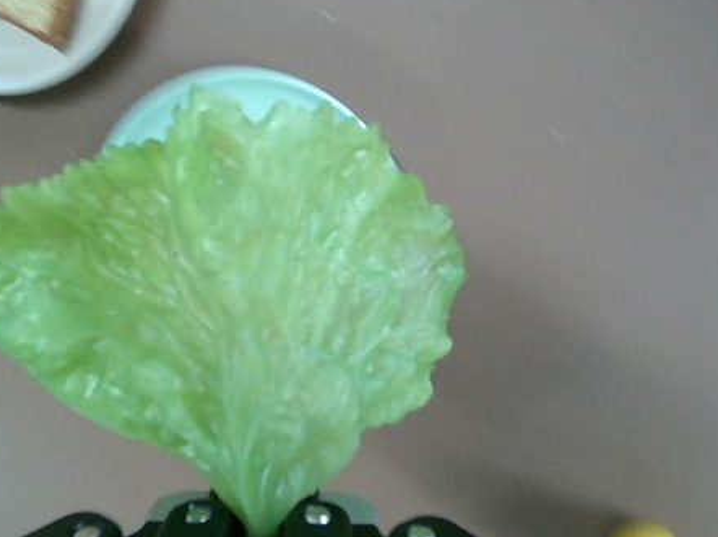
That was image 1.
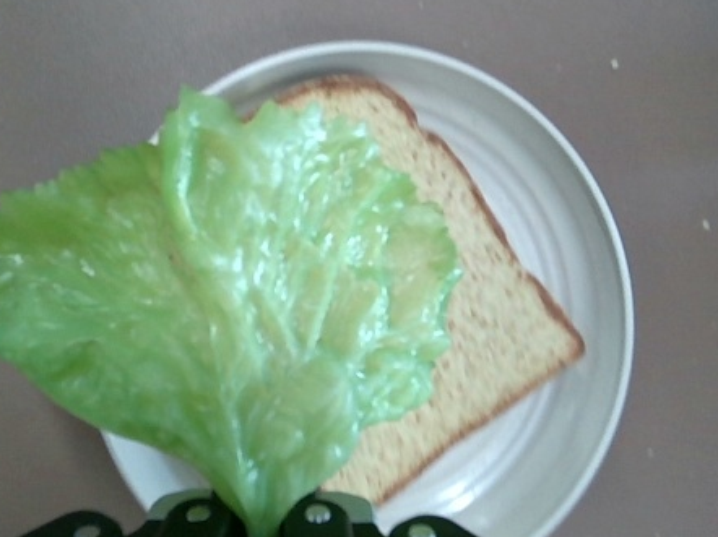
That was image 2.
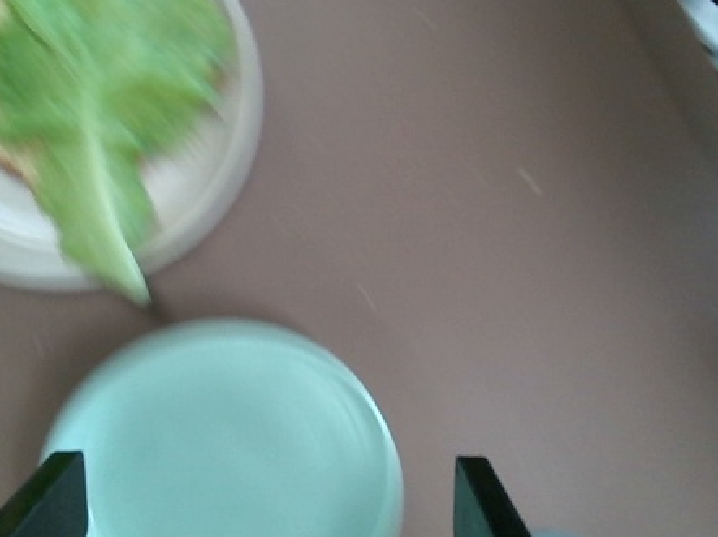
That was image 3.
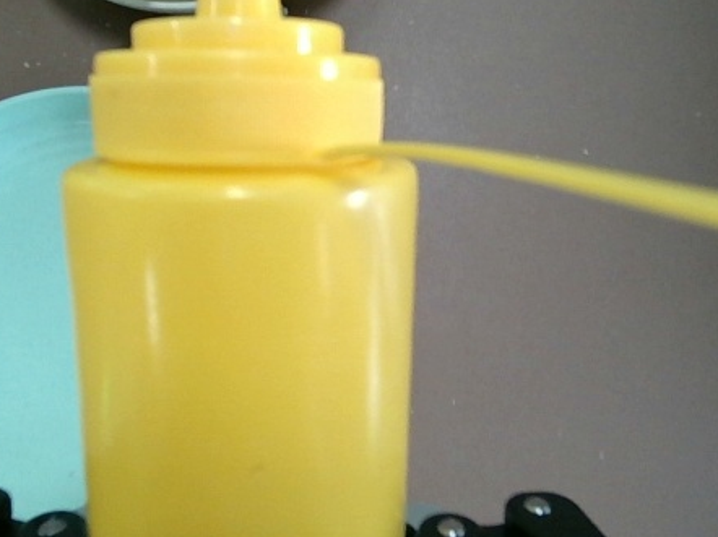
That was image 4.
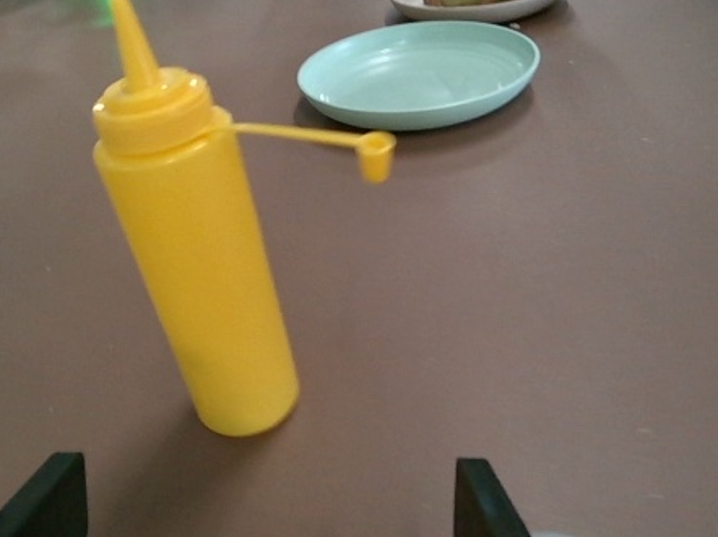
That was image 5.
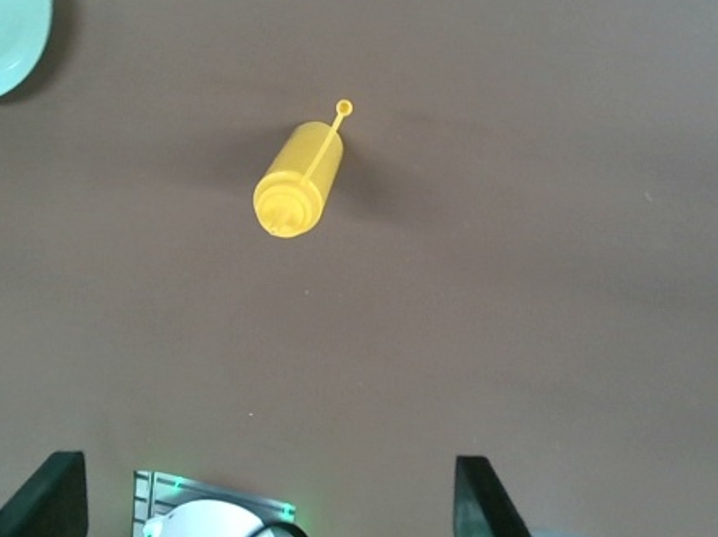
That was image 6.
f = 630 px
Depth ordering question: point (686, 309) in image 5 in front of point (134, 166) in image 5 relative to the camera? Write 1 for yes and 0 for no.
0

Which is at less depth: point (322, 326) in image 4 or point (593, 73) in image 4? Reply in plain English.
Point (322, 326) in image 4, it seems.

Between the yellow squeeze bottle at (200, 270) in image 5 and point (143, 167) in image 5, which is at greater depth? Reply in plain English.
The yellow squeeze bottle at (200, 270) in image 5 lies farther out.

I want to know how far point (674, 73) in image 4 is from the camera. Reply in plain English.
Around 0.296 m.

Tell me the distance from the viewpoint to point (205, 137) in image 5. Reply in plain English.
Point (205, 137) in image 5 sits about 0.192 m away.

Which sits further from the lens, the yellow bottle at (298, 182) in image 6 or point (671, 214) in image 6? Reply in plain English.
It would be point (671, 214) in image 6.

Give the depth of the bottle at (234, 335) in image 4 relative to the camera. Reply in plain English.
Close to 0.069 m.

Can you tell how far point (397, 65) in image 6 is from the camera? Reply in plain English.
Looks like 0.508 m.

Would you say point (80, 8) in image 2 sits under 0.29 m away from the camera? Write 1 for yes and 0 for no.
1

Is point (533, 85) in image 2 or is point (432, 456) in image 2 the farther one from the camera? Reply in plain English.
That's point (533, 85) in image 2.

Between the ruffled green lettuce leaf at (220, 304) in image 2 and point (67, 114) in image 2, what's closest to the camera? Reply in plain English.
That's the ruffled green lettuce leaf at (220, 304) in image 2.

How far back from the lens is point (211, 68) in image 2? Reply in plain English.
Looks like 0.235 m.

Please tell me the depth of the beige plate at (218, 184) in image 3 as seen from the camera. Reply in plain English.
It's 0.326 m away.

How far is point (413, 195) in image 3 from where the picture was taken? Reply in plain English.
0.377 m.

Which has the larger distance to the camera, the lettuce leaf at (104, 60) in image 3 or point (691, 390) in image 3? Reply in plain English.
Farther: point (691, 390) in image 3

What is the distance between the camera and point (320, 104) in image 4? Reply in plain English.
It's roughly 0.071 m from the lens.

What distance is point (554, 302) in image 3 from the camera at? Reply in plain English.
Maybe 0.413 m.

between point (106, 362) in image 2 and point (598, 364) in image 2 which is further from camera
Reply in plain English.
Point (598, 364) in image 2 is the more distant one.

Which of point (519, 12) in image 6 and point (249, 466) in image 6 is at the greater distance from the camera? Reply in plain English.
The more distant is point (249, 466) in image 6.

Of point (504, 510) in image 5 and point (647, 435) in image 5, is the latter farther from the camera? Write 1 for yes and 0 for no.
1

